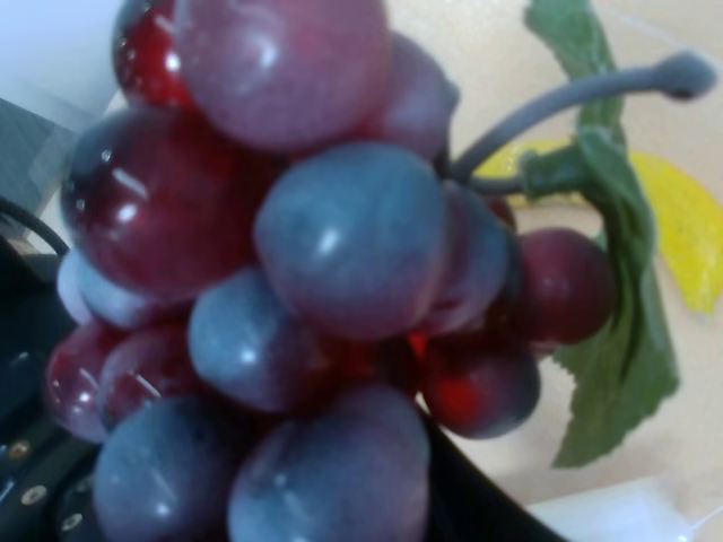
By what amount is pixel (454,38) deeper than pixel (568,204), in centimeters? -> 6.4 cm
Distance from camera: which is greater, pixel (705,438) or pixel (576,204)? -> pixel (576,204)
Compute the norm of the vector from pixel (454,38) to pixel (705,438). Report lengths in centimeters. -> 26.5 cm
Pixel (706,184) nearer to the lens than pixel (406,20)? Write 1 for yes and 0 for no. -> 1
Work out how far pixel (552,446) is from the camera's viewpoint. Report lengths in centimeters. -> 33.5 cm
If I drew a straight line from pixel (576,204) to pixel (568,204), how long would it be, in centimeters? -> 0.4 cm
Pixel (552,446) and pixel (706,184): distance, in centimeters? -> 14.0 cm
